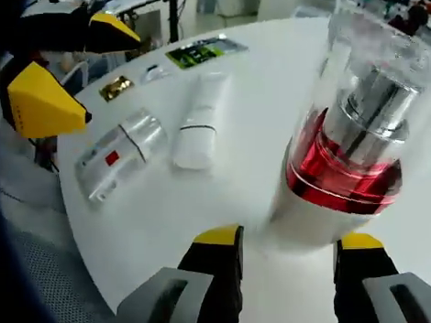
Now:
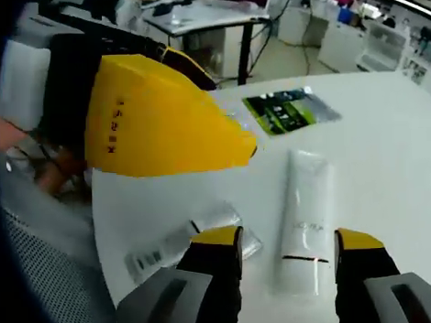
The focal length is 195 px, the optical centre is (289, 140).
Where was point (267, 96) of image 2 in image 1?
[186, 47]
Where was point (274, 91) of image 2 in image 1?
[192, 42]
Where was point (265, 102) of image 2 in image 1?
[183, 51]
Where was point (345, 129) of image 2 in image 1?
[251, 55]
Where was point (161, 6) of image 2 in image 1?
[96, 3]
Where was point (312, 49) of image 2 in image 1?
[251, 16]
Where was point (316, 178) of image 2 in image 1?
[214, 84]
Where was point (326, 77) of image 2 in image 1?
[244, 26]
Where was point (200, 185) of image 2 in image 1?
[130, 110]
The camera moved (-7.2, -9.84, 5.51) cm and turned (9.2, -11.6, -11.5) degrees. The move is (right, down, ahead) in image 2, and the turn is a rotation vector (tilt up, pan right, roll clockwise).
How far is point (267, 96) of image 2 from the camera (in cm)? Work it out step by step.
Match in image 1: (186, 47)
Lens distortion: too large to triangulate
Depth ≈ 37.5 cm
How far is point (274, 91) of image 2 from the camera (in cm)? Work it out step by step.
Match in image 1: (192, 42)
Lens distortion: too large to triangulate
Depth ≈ 39.4 cm
